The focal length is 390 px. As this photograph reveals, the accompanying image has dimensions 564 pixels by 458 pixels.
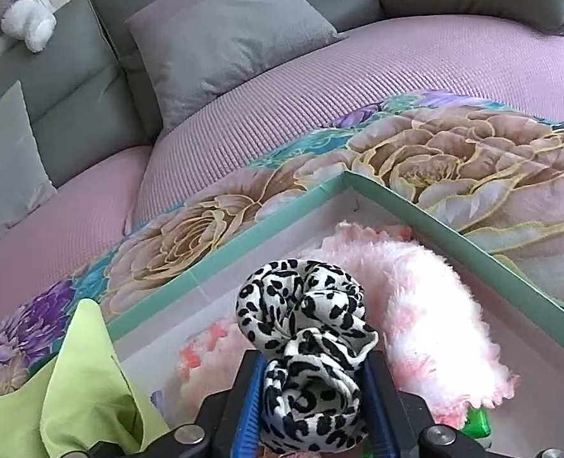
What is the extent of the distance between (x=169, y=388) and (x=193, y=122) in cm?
55.7

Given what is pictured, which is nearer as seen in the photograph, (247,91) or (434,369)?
(434,369)

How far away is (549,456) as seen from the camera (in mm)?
56

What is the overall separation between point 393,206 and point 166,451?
18.0 centimetres

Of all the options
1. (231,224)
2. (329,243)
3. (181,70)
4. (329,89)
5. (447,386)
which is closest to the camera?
(447,386)

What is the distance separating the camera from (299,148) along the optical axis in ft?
1.29

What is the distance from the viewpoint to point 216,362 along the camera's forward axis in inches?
7.06

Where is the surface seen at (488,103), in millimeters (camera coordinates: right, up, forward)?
(195, 124, 321)

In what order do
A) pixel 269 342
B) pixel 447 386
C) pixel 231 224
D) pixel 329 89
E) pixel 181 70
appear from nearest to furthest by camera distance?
pixel 447 386 → pixel 269 342 → pixel 231 224 → pixel 329 89 → pixel 181 70

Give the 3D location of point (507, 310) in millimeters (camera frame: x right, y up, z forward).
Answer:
(97, -34, 144)

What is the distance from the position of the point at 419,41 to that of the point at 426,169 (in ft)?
1.33

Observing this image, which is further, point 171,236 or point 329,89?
point 329,89

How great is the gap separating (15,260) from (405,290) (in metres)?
0.69

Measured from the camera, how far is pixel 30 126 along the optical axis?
2.731ft

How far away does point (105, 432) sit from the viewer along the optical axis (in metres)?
0.15

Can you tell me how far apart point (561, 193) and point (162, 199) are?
1.462 feet

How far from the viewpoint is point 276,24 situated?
2.394 feet

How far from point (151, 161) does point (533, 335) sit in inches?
25.24

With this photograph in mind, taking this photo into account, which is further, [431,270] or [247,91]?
[247,91]

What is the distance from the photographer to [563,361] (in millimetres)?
115

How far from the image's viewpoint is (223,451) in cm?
7.1

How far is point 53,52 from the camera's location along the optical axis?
0.88 metres

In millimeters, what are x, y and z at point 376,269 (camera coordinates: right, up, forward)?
(39, -17, 157)
